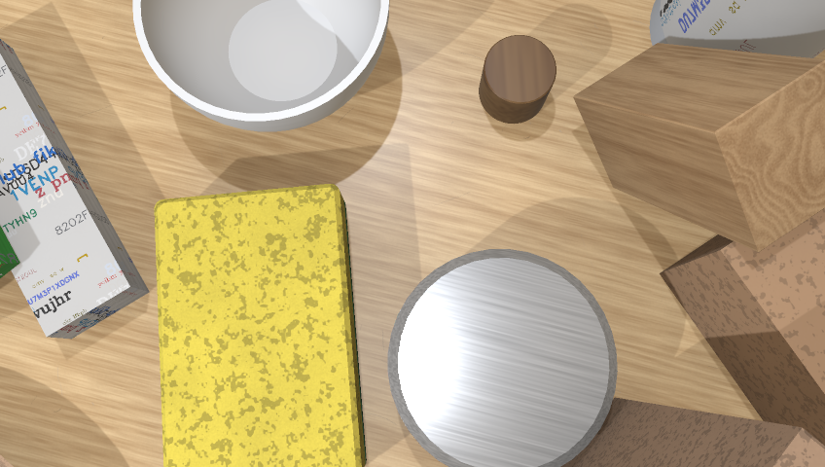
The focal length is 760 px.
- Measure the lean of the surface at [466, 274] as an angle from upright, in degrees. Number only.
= 90
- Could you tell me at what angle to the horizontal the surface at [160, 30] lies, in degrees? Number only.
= 78
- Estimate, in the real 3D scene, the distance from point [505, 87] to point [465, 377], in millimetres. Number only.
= 116
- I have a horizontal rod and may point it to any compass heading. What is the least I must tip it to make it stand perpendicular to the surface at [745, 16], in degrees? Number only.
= 0
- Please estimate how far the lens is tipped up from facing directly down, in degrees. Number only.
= 10
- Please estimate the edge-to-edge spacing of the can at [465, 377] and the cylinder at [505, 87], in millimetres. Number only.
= 60
